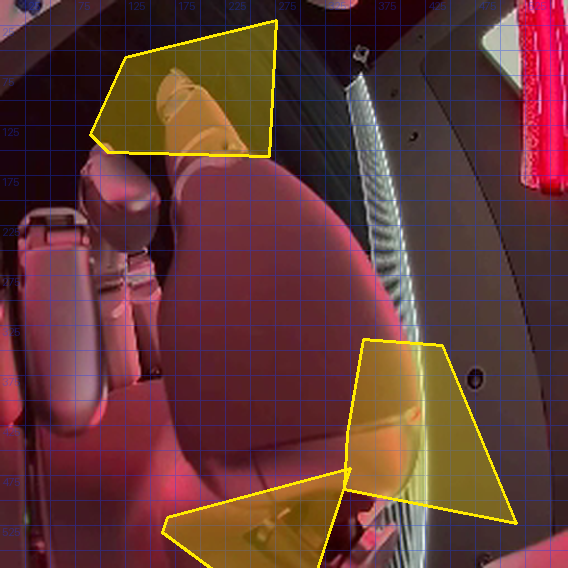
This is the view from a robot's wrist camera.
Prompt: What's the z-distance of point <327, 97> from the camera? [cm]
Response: ~225 centimetres

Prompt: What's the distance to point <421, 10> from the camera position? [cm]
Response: ~242 centimetres

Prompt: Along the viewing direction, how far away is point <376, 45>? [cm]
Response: ~254 centimetres

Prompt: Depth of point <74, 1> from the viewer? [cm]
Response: ~25 centimetres

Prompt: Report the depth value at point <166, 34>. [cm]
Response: ~82 centimetres

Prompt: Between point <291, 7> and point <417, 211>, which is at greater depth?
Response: point <291, 7>

